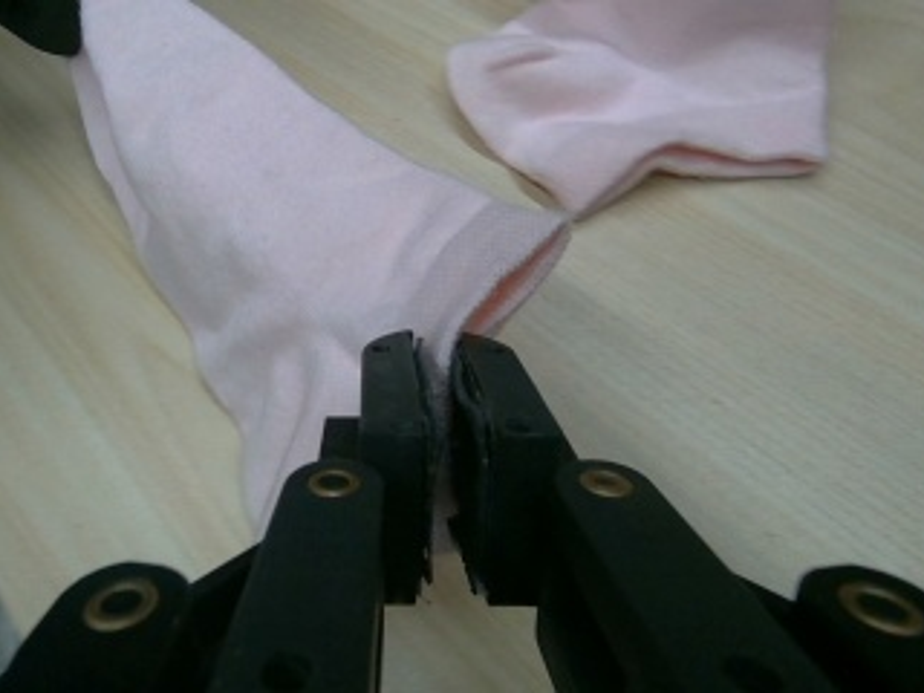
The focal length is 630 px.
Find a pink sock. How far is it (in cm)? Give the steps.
Location: (613, 90)
Edge pixels: (460, 106), (824, 106)
Span in pixels = 824 - 460 = 364 px
Real span ≈ 9.3 cm
Depth = focal length × real span / span in pixels = 630 × 9.3 / 364 = 16.1 cm
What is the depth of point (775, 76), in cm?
16.7
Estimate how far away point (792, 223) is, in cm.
15.0
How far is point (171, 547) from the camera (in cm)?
14.7
